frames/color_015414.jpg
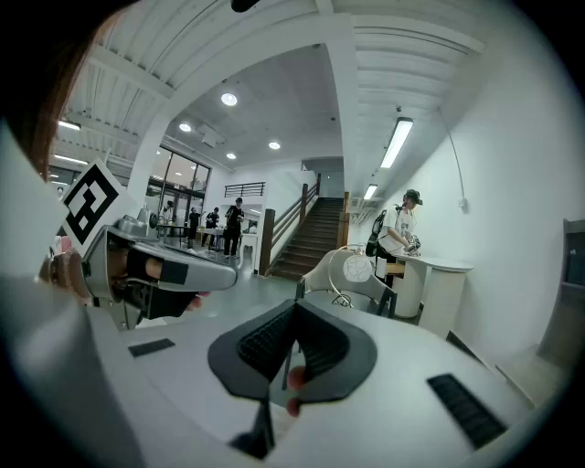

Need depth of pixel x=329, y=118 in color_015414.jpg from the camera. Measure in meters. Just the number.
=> 4.1
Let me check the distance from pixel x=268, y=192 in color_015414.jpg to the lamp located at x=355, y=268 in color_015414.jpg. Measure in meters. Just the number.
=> 2.4
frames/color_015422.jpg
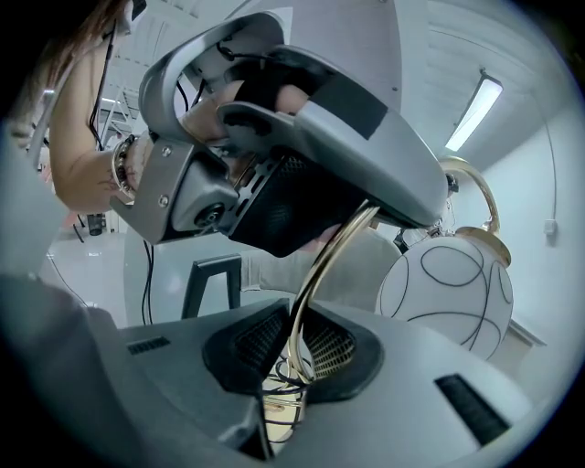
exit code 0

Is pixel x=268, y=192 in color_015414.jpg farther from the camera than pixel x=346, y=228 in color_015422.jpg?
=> Yes.
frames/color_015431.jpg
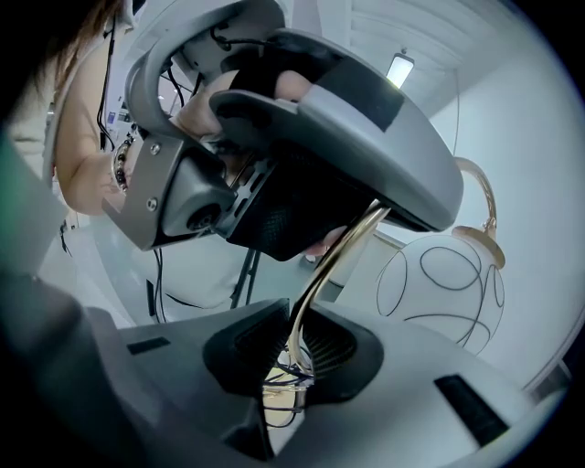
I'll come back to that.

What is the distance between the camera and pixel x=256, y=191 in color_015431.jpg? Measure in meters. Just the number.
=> 0.1
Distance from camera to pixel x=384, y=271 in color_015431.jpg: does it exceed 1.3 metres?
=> No.
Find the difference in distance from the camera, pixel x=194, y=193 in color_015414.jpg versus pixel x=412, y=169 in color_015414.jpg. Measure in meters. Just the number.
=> 4.4
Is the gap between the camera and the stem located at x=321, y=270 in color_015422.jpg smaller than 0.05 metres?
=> No.
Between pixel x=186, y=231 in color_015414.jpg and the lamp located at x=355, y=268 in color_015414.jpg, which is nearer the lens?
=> lamp located at x=355, y=268 in color_015414.jpg
